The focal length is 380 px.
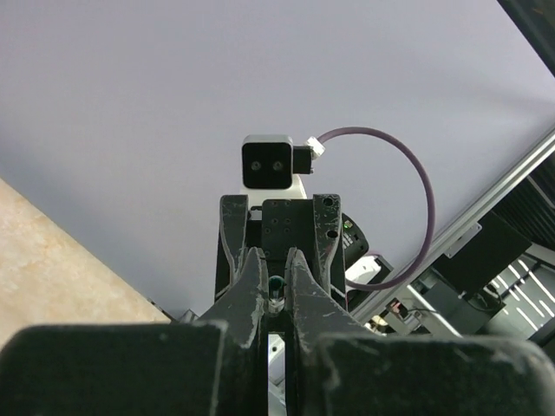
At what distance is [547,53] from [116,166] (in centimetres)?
260.7

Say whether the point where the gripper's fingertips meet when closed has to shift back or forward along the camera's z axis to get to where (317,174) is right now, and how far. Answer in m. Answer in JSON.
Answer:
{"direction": "forward", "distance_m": 0.650}

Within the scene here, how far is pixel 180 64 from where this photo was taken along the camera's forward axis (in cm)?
74.1

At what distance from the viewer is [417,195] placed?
82.4cm

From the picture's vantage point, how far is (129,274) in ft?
2.711

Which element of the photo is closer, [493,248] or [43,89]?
[43,89]

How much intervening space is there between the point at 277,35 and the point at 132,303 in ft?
1.957

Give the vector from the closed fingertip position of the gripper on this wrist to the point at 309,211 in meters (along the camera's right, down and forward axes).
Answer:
(0.024, -0.017, 0.135)

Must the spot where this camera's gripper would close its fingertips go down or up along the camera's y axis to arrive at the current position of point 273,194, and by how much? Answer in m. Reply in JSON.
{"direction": "up", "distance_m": 0.031}

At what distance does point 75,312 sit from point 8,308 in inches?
4.01

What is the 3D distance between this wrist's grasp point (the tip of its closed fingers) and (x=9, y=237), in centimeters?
62.6

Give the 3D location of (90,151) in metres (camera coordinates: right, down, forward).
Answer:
(-0.384, -0.117, 0.766)

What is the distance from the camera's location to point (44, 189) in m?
0.775

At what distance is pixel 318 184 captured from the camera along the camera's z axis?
803 mm

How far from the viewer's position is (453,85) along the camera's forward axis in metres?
0.775

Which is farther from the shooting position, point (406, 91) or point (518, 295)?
point (518, 295)

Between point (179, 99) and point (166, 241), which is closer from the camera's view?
point (179, 99)

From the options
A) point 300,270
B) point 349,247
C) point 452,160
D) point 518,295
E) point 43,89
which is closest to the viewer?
point 300,270

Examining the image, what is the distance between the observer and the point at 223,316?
0.085m

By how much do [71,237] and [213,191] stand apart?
0.292 meters

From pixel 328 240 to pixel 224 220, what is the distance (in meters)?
0.076

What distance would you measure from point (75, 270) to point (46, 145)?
280mm

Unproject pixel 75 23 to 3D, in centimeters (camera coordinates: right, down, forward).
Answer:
(-38.8, -35.5, 71.4)

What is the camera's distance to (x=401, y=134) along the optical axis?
793 mm

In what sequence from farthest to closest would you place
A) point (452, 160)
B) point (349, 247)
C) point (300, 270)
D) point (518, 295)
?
point (518, 295) > point (452, 160) > point (349, 247) > point (300, 270)

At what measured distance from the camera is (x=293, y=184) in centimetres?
32.1

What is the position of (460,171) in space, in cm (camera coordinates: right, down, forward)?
(40.1, -8.1, 81.8)
